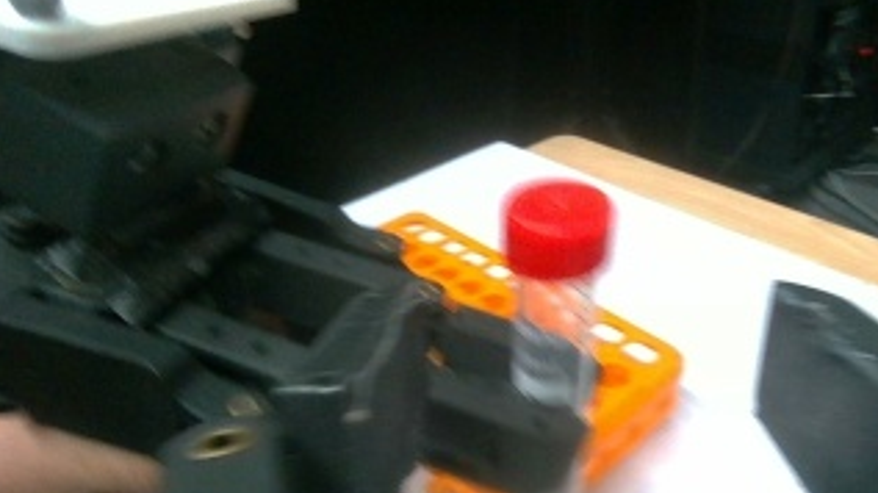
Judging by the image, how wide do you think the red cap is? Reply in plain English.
The width of the red cap is 1.8 centimeters.
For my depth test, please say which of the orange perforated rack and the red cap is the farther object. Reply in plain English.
Of the two, the orange perforated rack and the red cap, the farther is the orange perforated rack.
